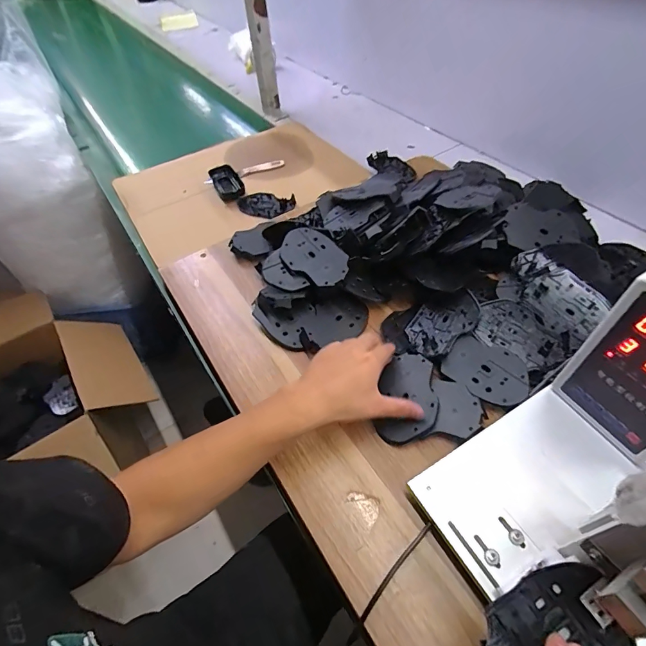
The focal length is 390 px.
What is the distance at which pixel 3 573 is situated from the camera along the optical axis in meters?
0.208

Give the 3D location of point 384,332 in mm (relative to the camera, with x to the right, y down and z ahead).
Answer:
(87, 13, 548)

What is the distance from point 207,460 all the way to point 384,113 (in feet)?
3.956

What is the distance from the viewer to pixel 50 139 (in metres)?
0.955

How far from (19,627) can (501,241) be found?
0.630 meters

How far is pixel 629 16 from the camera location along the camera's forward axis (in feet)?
3.376

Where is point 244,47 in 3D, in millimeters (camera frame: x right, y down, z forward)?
(-271, -957, 1348)

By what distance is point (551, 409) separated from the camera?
0.438 meters

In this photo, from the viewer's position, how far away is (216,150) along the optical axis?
94.5 centimetres

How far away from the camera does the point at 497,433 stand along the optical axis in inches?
16.63

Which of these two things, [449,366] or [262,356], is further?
[262,356]

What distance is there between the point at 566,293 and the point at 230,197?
623 mm

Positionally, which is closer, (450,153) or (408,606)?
(408,606)

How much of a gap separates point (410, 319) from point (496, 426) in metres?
0.178

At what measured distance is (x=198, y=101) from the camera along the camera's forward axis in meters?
1.316

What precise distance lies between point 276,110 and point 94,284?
76.6cm

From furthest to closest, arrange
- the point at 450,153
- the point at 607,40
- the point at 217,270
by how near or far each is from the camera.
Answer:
the point at 607,40 → the point at 450,153 → the point at 217,270

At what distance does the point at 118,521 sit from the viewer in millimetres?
324

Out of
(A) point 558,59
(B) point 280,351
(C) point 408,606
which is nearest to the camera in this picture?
(C) point 408,606

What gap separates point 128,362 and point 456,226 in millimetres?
929

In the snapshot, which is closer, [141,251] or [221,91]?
[141,251]

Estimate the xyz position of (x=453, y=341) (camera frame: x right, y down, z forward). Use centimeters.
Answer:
(16.7, 2.4, 49.9)

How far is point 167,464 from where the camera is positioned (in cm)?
37.7
